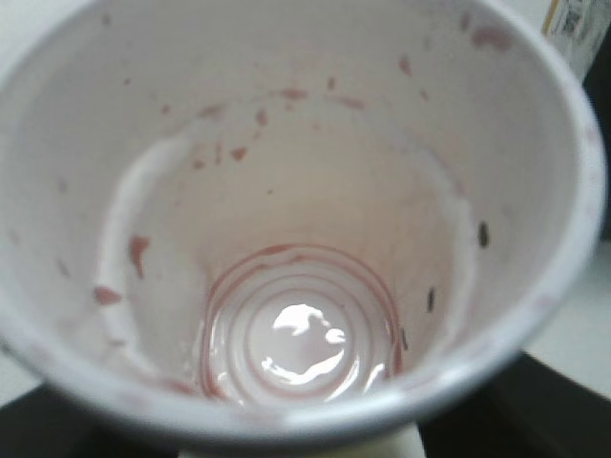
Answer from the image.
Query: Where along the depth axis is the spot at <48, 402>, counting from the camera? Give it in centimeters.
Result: 6.7 centimetres
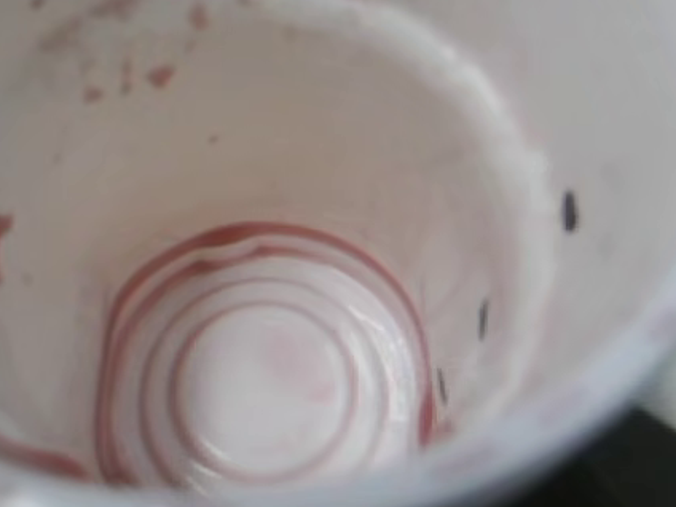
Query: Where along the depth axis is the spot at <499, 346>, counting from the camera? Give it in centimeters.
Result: 9.9 centimetres
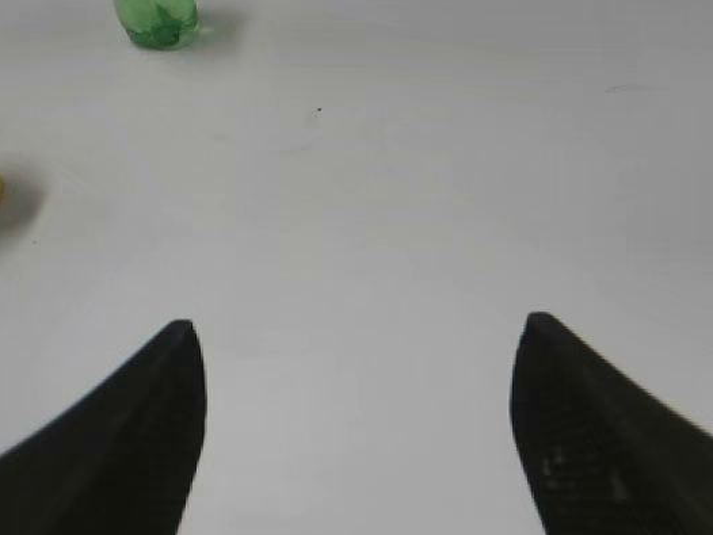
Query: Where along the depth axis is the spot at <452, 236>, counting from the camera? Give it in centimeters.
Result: 40.9 centimetres
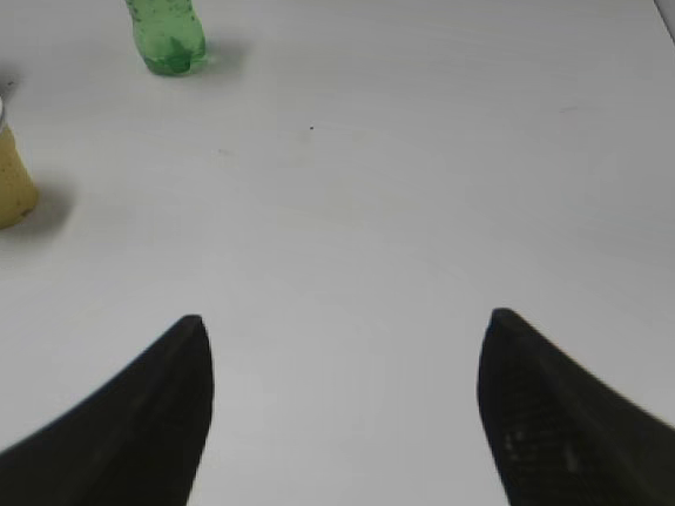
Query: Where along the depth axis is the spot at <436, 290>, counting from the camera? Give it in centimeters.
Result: 38.4 centimetres
